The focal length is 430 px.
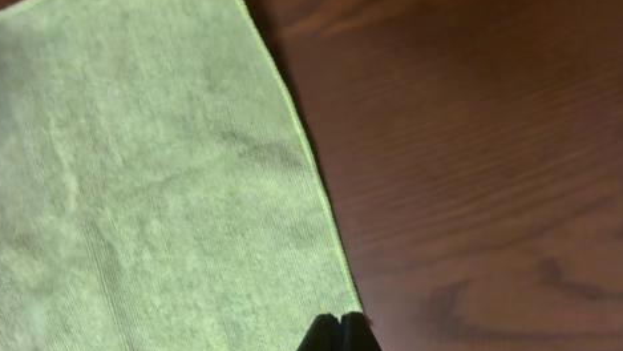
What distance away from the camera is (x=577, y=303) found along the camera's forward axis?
0.852ft

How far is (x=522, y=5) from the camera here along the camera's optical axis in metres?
0.273

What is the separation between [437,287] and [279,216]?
0.373ft

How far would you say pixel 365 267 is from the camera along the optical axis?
0.281 meters

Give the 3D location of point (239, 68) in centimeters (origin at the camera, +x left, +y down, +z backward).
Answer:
(4.8, -7.2, -29.7)

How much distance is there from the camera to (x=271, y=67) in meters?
0.293

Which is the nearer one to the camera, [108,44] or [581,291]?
[581,291]

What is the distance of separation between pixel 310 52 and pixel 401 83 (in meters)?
0.064

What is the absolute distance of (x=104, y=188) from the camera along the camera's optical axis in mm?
308

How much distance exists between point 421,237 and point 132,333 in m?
0.208

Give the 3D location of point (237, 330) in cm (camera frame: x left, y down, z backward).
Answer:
(5.0, 10.4, -29.0)

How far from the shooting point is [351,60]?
11.31 inches

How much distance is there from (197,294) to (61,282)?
99 millimetres

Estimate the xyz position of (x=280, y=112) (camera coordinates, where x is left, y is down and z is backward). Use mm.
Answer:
(20, -42, -292)

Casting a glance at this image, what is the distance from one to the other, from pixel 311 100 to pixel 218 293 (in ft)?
0.472

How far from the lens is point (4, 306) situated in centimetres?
31.5

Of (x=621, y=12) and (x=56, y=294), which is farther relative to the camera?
(x=56, y=294)

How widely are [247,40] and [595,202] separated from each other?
0.822 ft

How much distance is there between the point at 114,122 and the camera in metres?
0.309

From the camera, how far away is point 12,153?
319 mm

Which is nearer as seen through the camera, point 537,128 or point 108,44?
point 537,128
